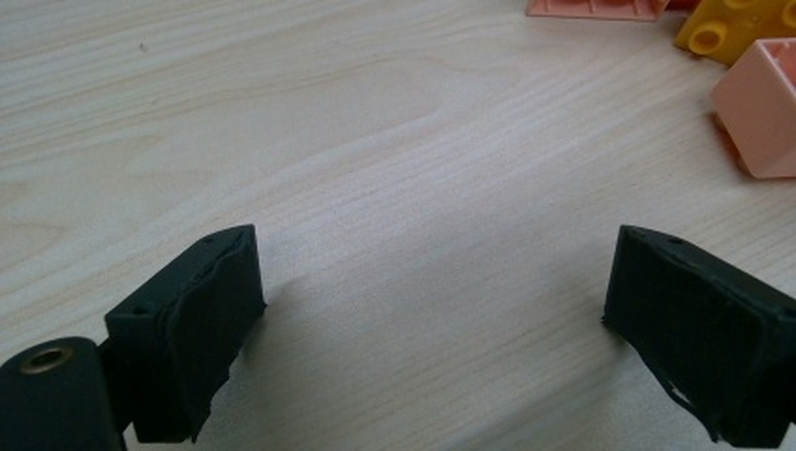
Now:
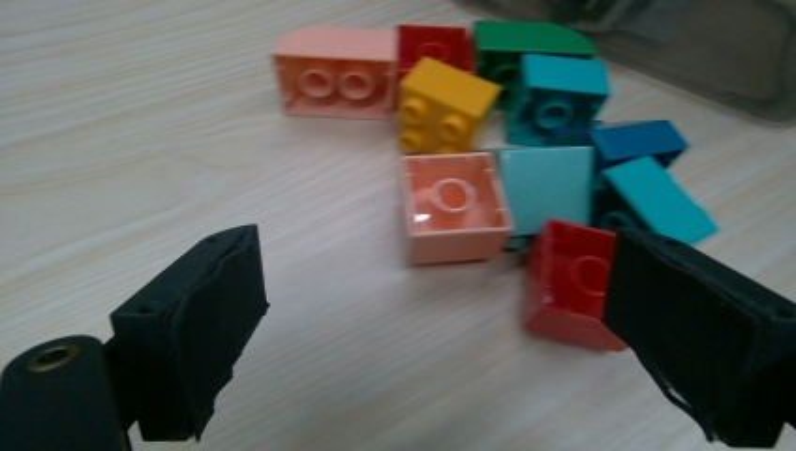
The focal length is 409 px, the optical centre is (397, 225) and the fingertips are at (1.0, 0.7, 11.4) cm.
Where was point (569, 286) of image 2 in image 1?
out of view
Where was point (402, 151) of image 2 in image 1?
[683, 54]
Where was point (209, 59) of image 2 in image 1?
out of view
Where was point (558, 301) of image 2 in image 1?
out of view
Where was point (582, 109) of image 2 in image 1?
out of view
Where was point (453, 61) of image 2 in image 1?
out of view
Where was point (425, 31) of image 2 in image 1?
out of view
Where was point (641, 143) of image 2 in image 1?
out of view
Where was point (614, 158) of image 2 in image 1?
out of view
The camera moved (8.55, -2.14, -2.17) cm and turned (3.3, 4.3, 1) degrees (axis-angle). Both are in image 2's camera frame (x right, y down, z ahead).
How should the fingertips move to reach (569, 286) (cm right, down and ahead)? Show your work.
Match in image 1: out of view, so can't triangulate
Depth by eye ≈ 12.2 cm
Right of the camera = (x - centre x) × depth / focal length = (569 - 397) × 12.2 / 409 = 5.1 cm
Down from the camera = (y - centre y) × depth / focal length = (286 - 225) × 12.2 / 409 = 1.8 cm
Offset = (right, down, depth) - fingertips = (5.1, 1.8, 12.2) - (1.0, 0.7, 11.4) = (4.1, 1.1, 0.8) cm
Between the fingers? maybe
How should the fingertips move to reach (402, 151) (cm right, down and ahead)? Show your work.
Match in image 1: (683, 54)
Lens distortion: small
Without the rotation = (683, 54) rotated by (-3.3, -4.3, -1) degrees = (631, 84)
Disparity in x = 631 - 402 = 229 px
Pixels from centre = 631 - 397 = 234 px
Depth = (focal length × move right - pixels from centre × move ahead) / disparity = (409 × 8.55 - 234 × (-2.17)) / 229 = (3496.95 - (-507.78)) / 229 = 4004.73 / 229 = 17.5 cm
Right of the camera = (x - centre x) × depth / focal length = (402 - 397) × 17.5 / 409 = 0.2 cm
Down from the camera = (y - centre y) × depth / focal length = (151 - 225) × 17.5 / 409 = -3.2 cm
Offset = (right, down, depth) - fingertips = (0.2, -3.2, 17.5) - (1.0, 0.7, 11.4) = (-0.8, -3.9, 6.1) cm
Between the fingers? no
